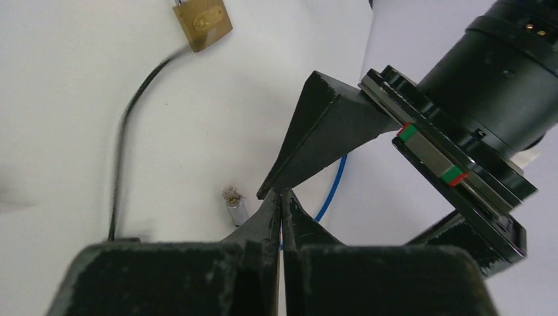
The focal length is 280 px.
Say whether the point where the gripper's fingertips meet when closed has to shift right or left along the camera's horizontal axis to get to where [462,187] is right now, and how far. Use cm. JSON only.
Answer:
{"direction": "right", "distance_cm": 7.0}

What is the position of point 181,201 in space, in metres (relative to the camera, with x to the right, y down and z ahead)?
(-0.122, 0.052, 0.348)

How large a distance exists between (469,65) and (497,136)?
0.03 metres

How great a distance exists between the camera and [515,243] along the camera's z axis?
0.10 m

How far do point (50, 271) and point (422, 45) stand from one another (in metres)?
0.83

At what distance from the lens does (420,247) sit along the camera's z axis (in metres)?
0.04

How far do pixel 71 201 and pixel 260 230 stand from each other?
0.788 feet

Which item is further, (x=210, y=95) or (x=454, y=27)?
(x=454, y=27)

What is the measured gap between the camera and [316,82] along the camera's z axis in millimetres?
147

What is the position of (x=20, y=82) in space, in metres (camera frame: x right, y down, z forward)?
(-0.194, -0.056, 0.209)

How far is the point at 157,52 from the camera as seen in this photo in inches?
11.55

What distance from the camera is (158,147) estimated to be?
1.019ft

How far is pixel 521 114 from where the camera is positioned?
0.11 metres

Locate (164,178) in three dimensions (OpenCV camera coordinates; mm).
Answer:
(-134, 22, 323)

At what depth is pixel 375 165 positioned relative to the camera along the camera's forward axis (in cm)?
72.8

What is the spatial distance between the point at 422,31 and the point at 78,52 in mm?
766

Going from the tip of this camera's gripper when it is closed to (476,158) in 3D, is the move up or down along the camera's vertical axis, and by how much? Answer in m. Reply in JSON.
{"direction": "up", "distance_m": 0.018}

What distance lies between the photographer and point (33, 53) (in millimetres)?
213

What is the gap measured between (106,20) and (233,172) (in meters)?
0.24

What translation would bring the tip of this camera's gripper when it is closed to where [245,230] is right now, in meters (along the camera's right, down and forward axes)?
(-0.011, 0.005, -0.061)

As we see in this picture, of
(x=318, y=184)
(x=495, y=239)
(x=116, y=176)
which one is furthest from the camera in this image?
(x=318, y=184)

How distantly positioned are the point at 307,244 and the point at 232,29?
0.36 metres

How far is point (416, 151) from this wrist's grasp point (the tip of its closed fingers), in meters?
0.07

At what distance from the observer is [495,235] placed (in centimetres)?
9.9

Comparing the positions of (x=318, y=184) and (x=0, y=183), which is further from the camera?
(x=318, y=184)

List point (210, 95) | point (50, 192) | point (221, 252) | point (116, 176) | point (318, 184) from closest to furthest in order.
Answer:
1. point (221, 252)
2. point (50, 192)
3. point (116, 176)
4. point (210, 95)
5. point (318, 184)

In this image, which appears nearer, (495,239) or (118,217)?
(495,239)
